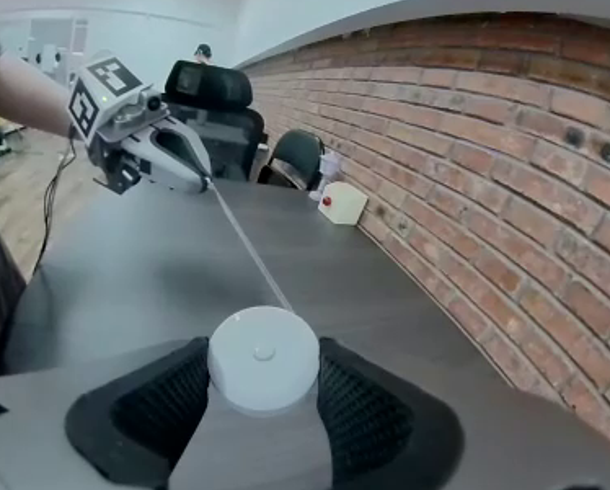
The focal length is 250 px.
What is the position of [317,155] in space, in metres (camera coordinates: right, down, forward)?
(0.058, -0.374, 1.006)

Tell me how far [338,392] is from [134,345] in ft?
1.020

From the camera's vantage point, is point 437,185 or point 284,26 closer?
point 437,185

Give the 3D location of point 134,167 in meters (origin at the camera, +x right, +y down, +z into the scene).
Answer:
(-0.202, -0.090, 0.242)

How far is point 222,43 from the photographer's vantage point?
284.7 cm

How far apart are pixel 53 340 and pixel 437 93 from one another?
3.056 ft

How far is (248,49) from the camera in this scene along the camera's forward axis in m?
1.935

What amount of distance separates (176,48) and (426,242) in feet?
13.432

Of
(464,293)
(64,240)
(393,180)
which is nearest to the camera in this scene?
(64,240)

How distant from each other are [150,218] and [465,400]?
2.408ft

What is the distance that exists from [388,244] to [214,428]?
635 millimetres

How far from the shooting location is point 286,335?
4.32 inches

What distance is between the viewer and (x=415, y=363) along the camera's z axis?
0.403m

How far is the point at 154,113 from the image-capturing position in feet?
0.790

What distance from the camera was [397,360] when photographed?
40.1cm

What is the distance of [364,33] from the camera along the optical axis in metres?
0.773

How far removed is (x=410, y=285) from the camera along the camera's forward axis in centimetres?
61.5

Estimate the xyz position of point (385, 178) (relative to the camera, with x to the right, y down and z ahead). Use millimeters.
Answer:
(253, -199, 739)

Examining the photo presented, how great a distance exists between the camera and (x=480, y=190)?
0.492 meters

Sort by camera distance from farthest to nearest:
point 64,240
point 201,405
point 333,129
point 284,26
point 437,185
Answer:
point 284,26 > point 333,129 > point 437,185 > point 64,240 > point 201,405

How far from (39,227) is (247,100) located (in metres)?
1.674

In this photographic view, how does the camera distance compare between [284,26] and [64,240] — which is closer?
[64,240]

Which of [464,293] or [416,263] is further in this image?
[416,263]
